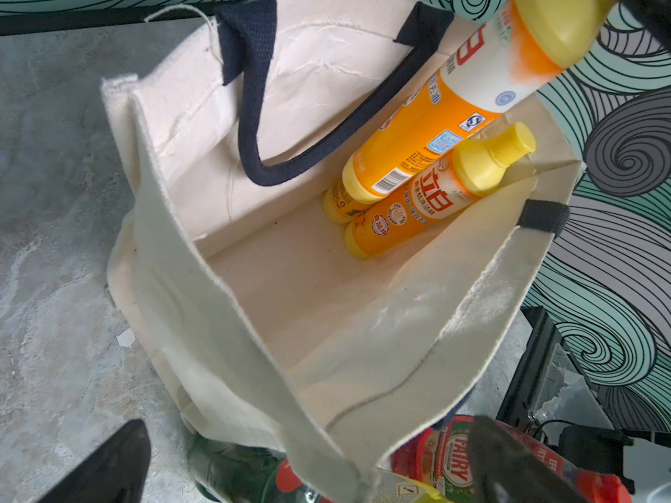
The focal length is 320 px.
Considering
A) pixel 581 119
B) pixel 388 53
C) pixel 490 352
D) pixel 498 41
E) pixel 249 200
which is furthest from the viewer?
pixel 581 119

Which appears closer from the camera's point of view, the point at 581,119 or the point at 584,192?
the point at 581,119

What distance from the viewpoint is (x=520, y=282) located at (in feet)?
0.709

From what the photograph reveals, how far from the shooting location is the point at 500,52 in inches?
7.92

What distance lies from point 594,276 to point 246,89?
694 mm

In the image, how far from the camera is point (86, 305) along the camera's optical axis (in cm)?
26.9

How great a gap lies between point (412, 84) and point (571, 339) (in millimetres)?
644

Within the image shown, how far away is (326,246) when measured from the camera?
1.382 feet

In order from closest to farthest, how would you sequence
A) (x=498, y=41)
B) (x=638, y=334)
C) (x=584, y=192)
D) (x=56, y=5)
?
(x=498, y=41) → (x=56, y=5) → (x=584, y=192) → (x=638, y=334)

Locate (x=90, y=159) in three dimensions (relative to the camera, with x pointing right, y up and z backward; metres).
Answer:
(-0.250, 0.087, -0.305)

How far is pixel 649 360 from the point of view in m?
0.633

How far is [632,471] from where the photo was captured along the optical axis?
36.9 cm

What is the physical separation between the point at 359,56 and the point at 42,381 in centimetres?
34.7

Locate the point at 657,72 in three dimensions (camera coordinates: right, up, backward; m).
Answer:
(0.423, 0.223, -0.462)

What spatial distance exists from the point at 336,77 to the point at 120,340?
0.283 meters

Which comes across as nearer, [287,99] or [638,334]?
[287,99]

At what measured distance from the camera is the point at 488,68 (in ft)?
0.685

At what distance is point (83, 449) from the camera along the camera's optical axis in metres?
0.241

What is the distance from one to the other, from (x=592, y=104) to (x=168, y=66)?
0.618m

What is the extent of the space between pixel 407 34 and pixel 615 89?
0.424 meters

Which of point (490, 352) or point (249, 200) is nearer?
point (490, 352)

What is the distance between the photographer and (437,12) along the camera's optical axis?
0.806 feet

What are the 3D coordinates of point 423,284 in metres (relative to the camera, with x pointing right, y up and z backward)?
(0.057, -0.021, -0.222)
